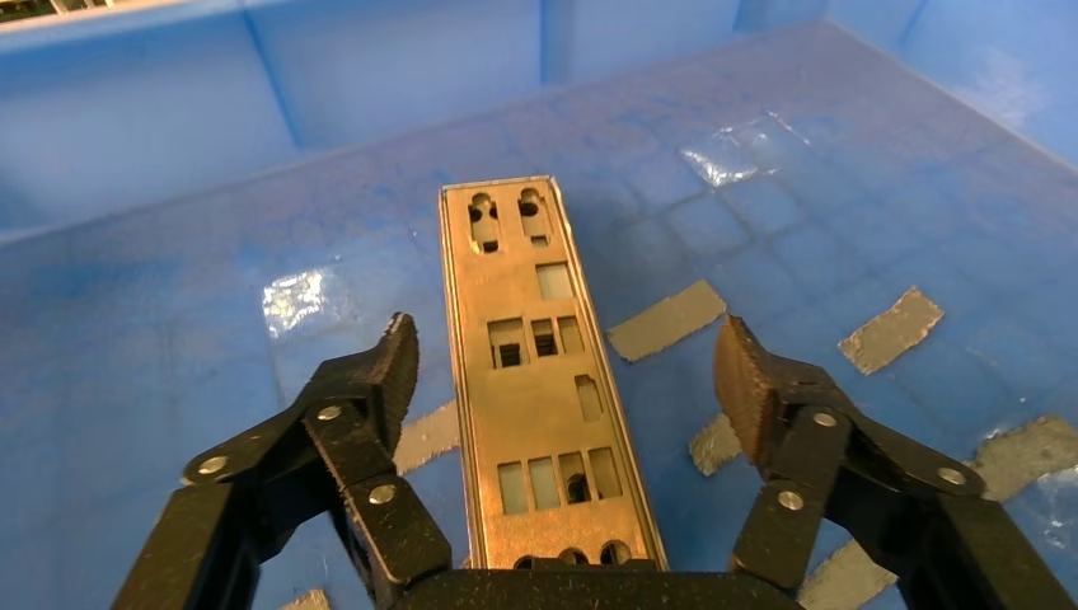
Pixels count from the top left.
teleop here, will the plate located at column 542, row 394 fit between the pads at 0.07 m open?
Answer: Yes
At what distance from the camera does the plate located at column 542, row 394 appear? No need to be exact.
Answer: 16 cm
